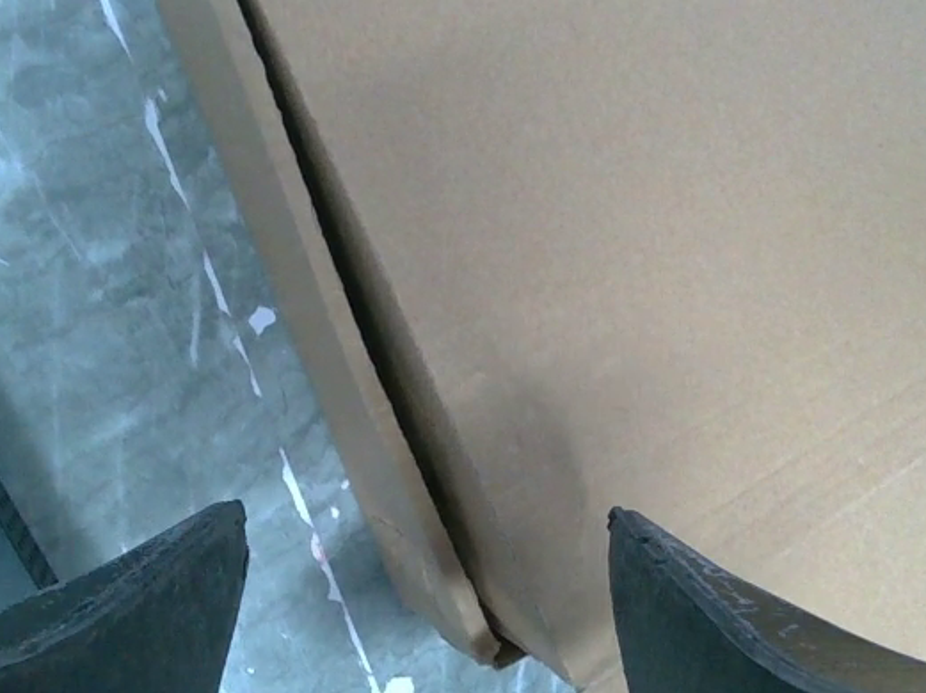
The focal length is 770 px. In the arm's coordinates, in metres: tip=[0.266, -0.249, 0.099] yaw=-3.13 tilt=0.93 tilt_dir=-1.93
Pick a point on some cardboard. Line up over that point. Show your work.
Cardboard: at (765, 301)
Spot straight below the gripper: (308, 476)
Offset right in the image ≈ 0.087 m
Offset up in the image ≈ 0.048 m
Image right, in the arm's axes = (cos(yaw), sin(yaw)) = (cos(-3.13), sin(-3.13)) = (-1.000, -0.012)
Image up, in the arm's axes = (-sin(yaw), cos(yaw)) = (0.012, -1.000)
Move = offset right × image right + offset up × image up = 0.087 × (-1.000, -0.012) + 0.048 × (0.012, -1.000) = (-0.086, -0.049) m
Goal = tip + move = (0.266, -0.249) + (-0.086, -0.049) = (0.180, -0.298) m
Distance to move = √((-0.086)² + (-0.049)²) = 0.099 m
Lined up before moving (within 0.02 m)? 0.099 ≥ 0.02, so no
